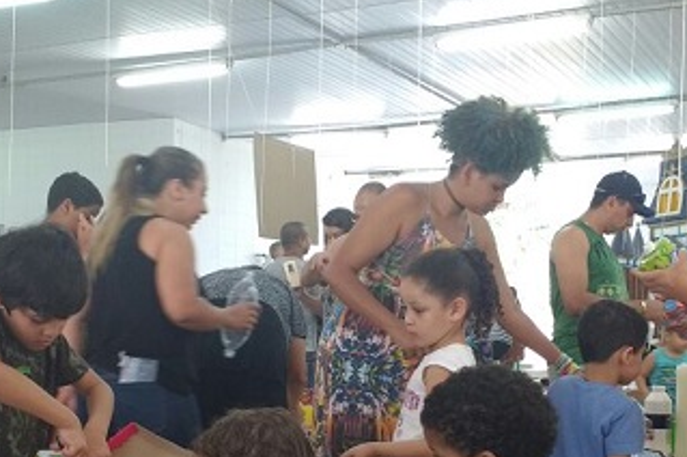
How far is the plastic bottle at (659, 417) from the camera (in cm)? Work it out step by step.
Endpoints: (658, 386), (657, 450)
True size ≈ 26.1 cm
Size in pixels = sqrt((658 - 657)^2 + (450 - 386)^2) = 64 px
Focal length ≈ 1060 px
Depth = focal length * true size / size in pixels = 1060 * 26.1 / 64 = 432.3 cm
